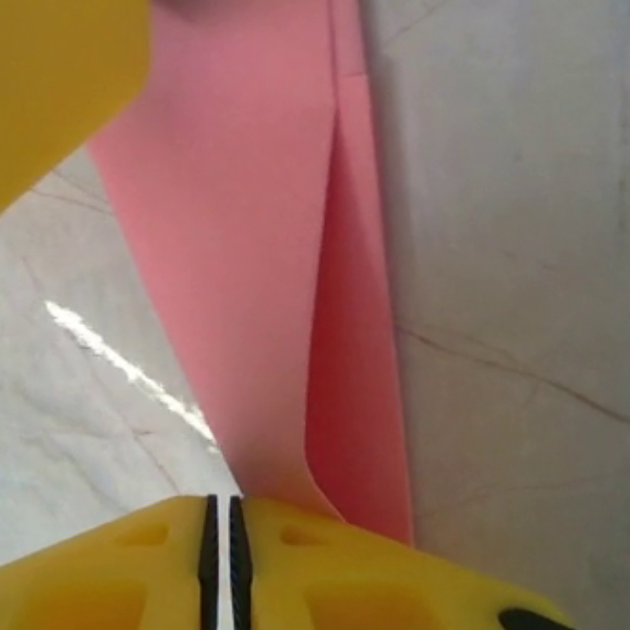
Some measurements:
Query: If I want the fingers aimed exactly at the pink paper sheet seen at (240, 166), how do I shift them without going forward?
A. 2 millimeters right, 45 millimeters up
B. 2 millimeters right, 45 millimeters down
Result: A. 2 millimeters right, 45 millimeters up
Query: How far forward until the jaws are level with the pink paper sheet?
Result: 9 millimeters.
